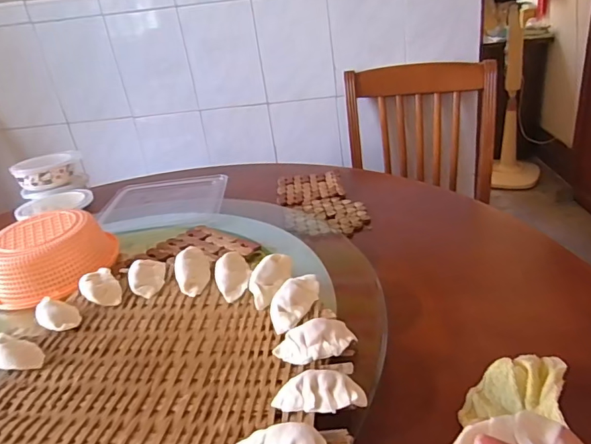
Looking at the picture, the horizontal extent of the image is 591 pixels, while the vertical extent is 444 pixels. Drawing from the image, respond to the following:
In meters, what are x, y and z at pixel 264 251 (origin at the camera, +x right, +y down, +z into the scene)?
(-0.044, 0.042, 0.656)

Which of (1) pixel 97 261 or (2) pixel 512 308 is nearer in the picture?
(2) pixel 512 308

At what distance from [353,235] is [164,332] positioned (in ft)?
1.19

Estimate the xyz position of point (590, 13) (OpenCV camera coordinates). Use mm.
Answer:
(1423, -1006, 2072)

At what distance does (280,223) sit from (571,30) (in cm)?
237.3

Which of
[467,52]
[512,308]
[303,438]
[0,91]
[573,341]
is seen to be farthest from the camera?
[0,91]

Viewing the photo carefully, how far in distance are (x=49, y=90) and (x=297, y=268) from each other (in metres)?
1.12

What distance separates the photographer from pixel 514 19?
232.9 cm

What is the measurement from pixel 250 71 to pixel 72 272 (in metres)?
0.87

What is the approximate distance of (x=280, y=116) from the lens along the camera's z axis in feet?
4.51

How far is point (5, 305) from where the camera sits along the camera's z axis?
613mm

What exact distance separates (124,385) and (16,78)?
1.24 meters

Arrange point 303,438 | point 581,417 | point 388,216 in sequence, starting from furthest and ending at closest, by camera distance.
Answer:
point 388,216 → point 581,417 → point 303,438

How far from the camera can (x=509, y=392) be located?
1.401 ft

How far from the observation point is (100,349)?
497mm

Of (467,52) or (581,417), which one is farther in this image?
(467,52)

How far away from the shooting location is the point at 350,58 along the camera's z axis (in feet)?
4.15

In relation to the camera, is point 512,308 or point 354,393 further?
point 512,308

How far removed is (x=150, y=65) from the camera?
1.31 m

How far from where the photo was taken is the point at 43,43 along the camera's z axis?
1288 millimetres

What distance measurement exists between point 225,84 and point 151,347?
39.28 inches

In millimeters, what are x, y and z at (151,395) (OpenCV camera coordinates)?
(-130, 158, 431)

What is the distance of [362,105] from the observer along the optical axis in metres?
1.27
